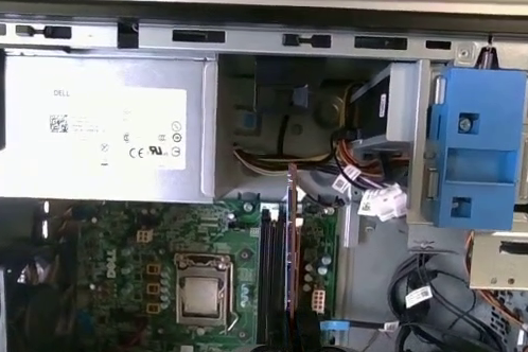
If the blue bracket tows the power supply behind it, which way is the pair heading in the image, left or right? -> right
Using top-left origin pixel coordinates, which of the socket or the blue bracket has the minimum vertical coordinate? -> the blue bracket
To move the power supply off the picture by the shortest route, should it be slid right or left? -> left
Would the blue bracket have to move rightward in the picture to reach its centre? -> no
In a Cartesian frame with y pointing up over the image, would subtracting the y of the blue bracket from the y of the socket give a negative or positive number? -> negative
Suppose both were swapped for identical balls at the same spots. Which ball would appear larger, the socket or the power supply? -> the power supply
